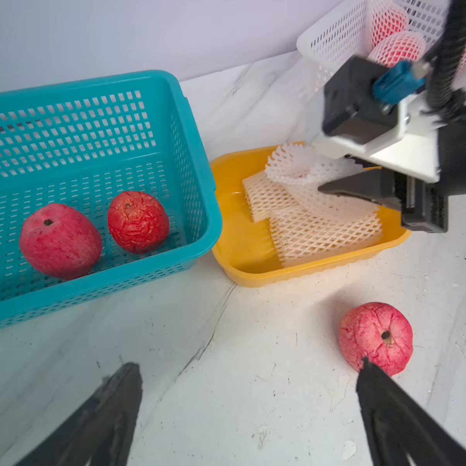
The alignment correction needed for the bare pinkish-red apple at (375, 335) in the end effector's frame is 0.11 m right and 0.11 m down.
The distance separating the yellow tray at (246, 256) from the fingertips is 0.25 m.
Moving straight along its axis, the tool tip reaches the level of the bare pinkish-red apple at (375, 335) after 0.12 m.
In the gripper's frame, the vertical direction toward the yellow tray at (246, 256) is down.
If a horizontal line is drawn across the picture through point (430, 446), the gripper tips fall above it.
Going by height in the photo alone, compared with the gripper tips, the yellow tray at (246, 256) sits higher.
